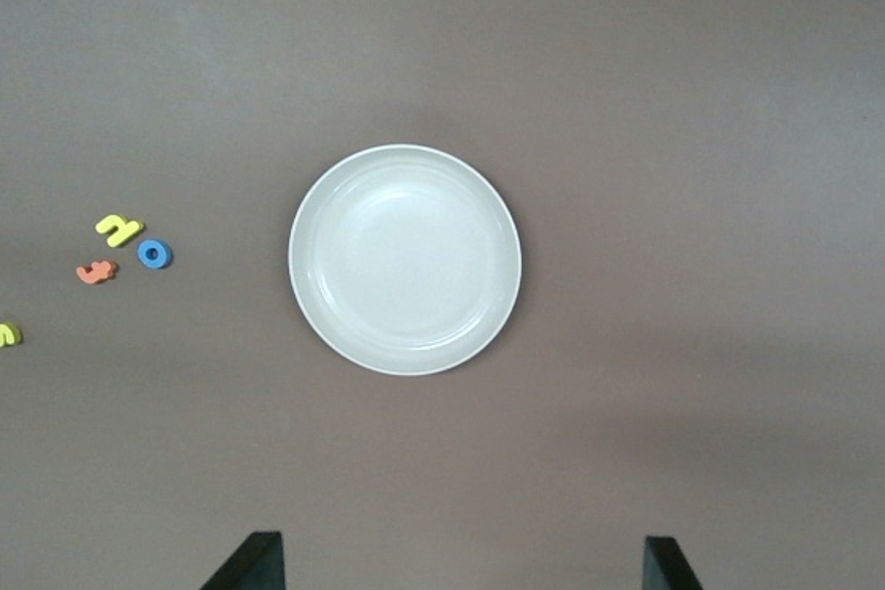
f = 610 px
Do you know how wide the beige plate seen at <406, 260> is (inches)? approx. 7.9 inches
Give me the depth of the beige plate seen at <406, 260>. (Unit: inches) approx. 21.4 inches
